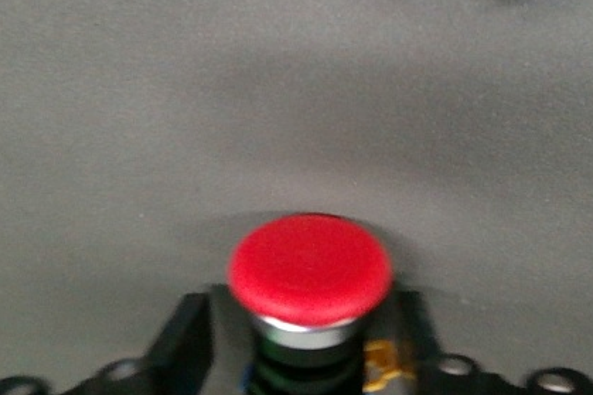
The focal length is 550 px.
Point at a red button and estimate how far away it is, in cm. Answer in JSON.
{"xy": [307, 271], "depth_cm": 12.9}
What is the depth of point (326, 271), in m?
0.129
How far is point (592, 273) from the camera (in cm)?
15.1
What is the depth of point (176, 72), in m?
0.139
